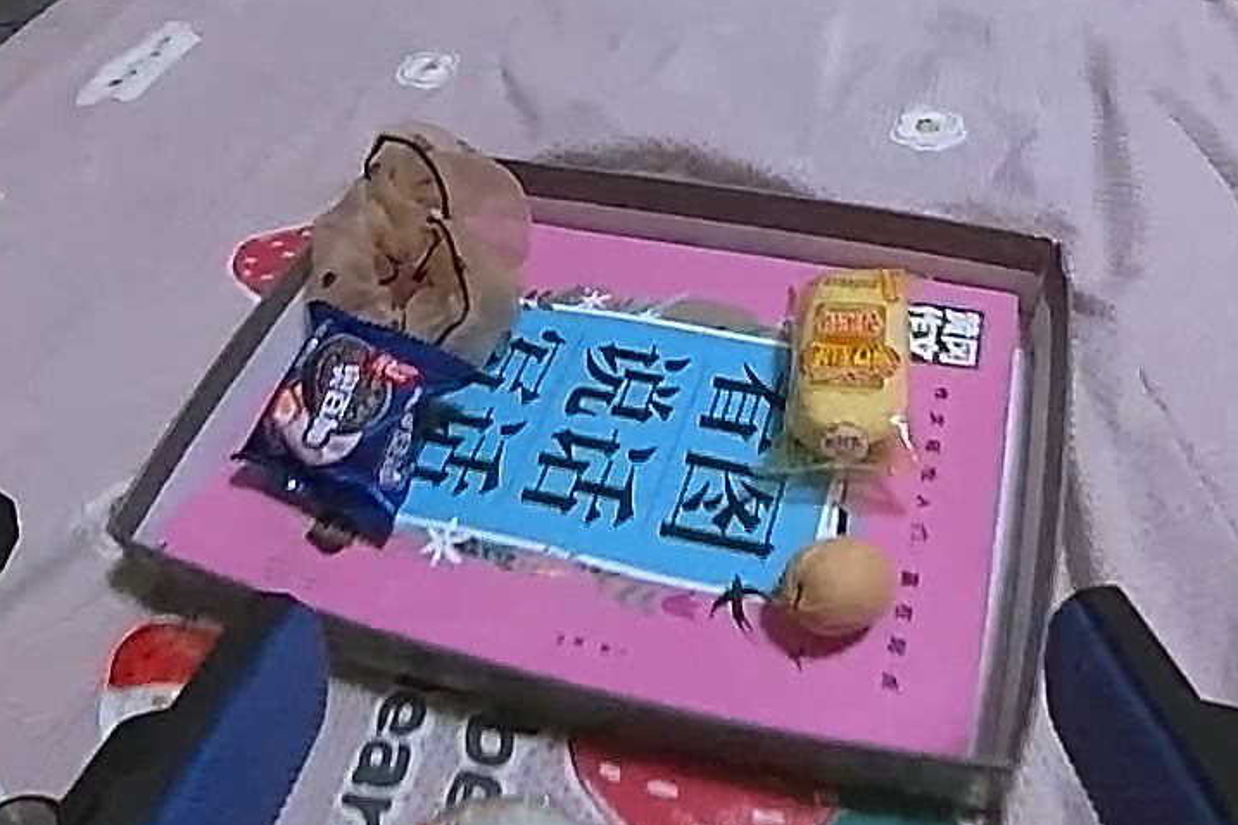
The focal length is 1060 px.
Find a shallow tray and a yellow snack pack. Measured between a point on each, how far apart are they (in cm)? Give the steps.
Shallow tray: at (1035, 477), depth ≈ 35.1 cm
Yellow snack pack: at (846, 387), depth ≈ 36.0 cm
Difference across the image ≈ 7.3 cm
Depth difference = 36.0 - 35.1 = 0.9 cm
Distance = sqrt(difference across the image^2 + depth difference^2) = sqrt(7.3^2 + 0.9^2) = 7.4 cm
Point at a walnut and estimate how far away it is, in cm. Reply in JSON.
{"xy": [829, 584], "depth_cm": 30.3}
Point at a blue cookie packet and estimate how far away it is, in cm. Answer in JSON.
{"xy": [344, 411], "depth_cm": 36.2}
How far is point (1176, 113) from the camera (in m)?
0.514
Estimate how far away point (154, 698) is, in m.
0.259
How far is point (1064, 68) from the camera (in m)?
0.542
